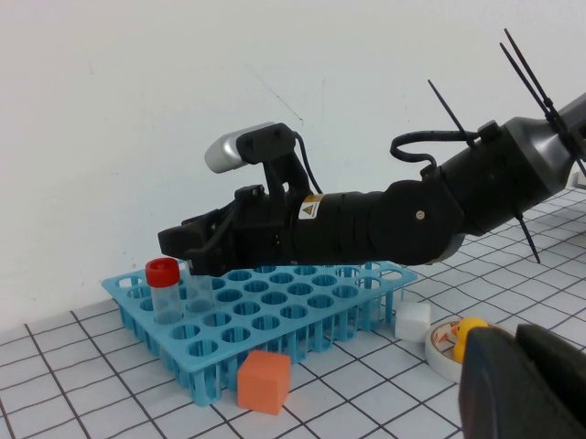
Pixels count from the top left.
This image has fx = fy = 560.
From the viewpoint, the white cube near (412, 321) is farther than the standing tube near (163, 286) by approximately 3.5 inches.
Along the camera's viewing axis, the point at (77, 359) is 22.0 inches out.
Behind the point at (404, 223), at a greater camera distance, sits the point at (223, 315), by 5.3 inches.
Of the point at (566, 58) and the point at (386, 180), the one sitting further away is the point at (566, 58).
